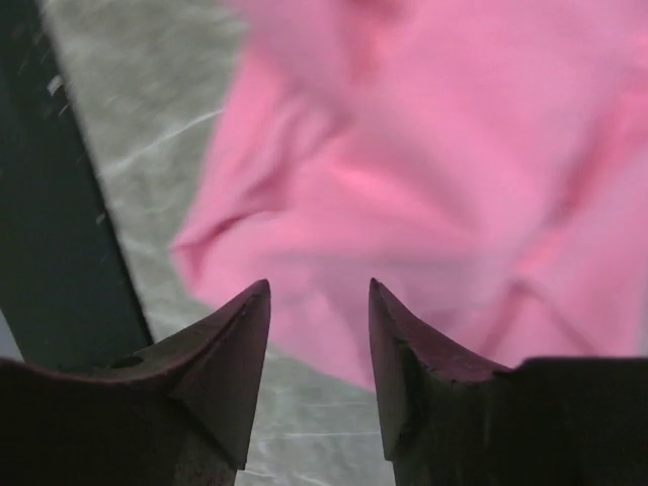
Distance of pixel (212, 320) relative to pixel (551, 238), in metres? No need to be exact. Looks like 0.15 metres.
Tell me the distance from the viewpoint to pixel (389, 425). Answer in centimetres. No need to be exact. Pixel (389, 425) sits about 10 centimetres away.
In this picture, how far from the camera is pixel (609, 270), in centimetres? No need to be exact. The depth is 18 centimetres.
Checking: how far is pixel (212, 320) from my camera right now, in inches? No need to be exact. 4 inches from the camera.
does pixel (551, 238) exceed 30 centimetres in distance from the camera Nope
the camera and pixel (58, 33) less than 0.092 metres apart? Nope
